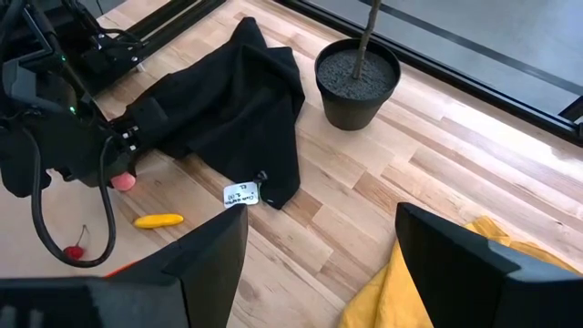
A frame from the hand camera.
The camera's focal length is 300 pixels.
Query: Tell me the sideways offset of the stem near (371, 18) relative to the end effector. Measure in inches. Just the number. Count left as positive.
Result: -3.0
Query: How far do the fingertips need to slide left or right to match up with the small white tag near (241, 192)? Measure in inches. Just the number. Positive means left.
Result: +3.6
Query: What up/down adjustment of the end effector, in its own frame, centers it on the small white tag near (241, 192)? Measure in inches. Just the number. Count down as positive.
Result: +5.3
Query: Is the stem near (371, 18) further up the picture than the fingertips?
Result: yes
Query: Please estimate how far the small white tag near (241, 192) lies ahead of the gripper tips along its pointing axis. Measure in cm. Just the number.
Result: 29.7
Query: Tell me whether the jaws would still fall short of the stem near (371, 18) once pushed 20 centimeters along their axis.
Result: yes
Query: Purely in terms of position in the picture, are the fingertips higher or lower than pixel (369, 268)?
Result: higher
